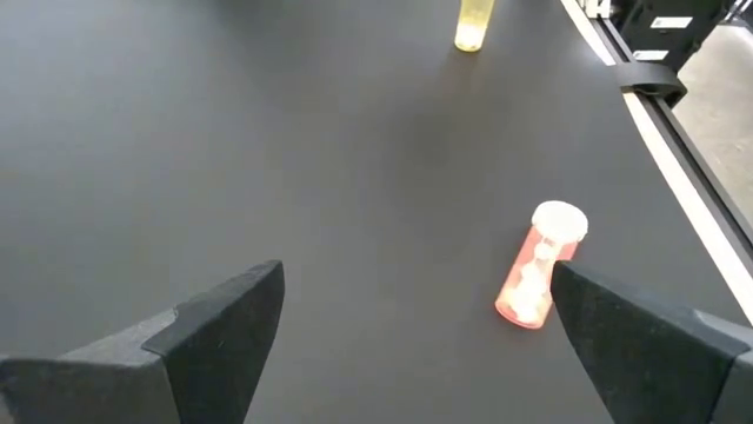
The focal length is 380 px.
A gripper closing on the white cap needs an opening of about 2.4 centimetres.
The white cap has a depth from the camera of 18.2 centimetres.
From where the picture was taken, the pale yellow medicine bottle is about 28.6 centimetres away.
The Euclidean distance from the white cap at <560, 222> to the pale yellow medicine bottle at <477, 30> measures 17.8 centimetres.
